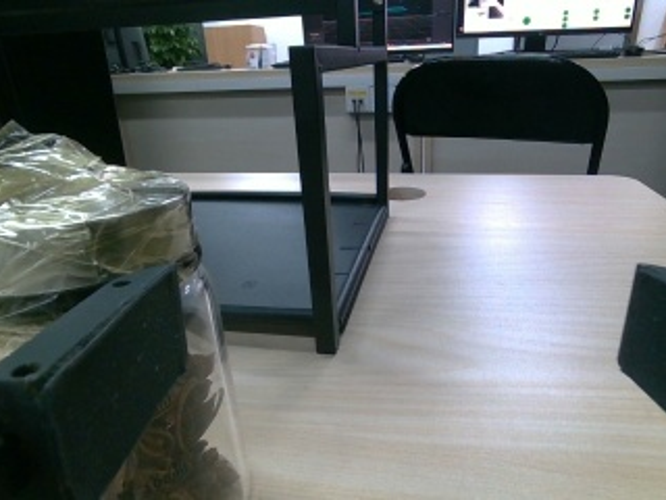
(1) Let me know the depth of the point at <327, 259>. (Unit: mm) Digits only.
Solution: 231
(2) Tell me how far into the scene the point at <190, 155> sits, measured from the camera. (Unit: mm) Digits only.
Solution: 1843
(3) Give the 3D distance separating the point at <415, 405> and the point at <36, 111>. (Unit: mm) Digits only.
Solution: 1630
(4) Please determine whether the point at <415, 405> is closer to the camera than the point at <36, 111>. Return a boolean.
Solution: true
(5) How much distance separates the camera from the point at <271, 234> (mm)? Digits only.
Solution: 391
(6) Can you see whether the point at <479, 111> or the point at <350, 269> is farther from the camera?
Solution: point at <479, 111>
